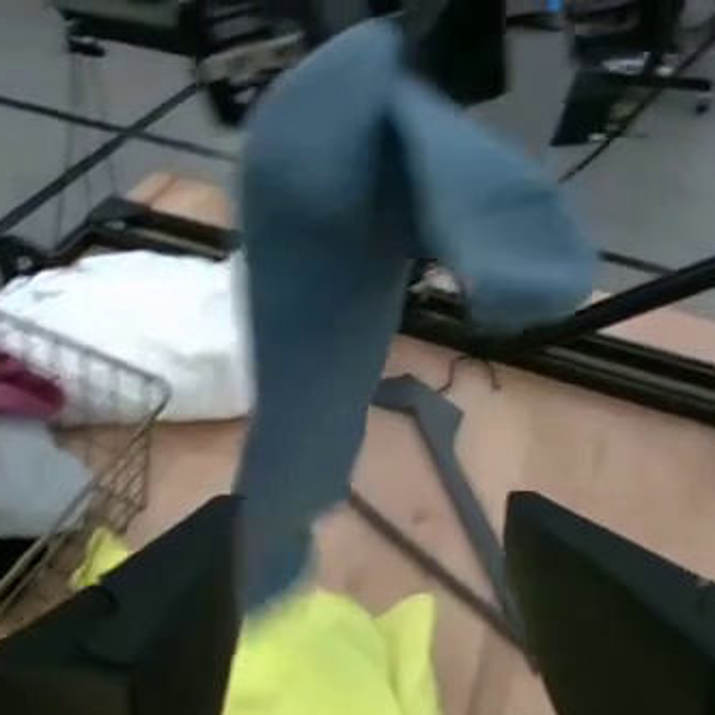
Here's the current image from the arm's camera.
In the direction the gripper is pointing, how far off is the yellow cloth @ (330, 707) (cm)? Answer in JSON.
Answer:
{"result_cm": 22.1}
To line the tool tip up with the yellow cloth, do you move up or down in the image? Answer in JSON.
Answer:
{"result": "down"}
